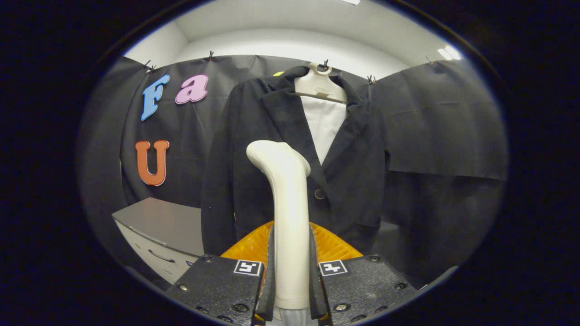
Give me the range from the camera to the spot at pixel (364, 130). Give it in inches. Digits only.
11.8

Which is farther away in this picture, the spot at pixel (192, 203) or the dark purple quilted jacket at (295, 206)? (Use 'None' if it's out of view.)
None

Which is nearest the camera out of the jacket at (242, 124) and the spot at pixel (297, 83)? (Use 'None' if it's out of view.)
jacket at (242, 124)

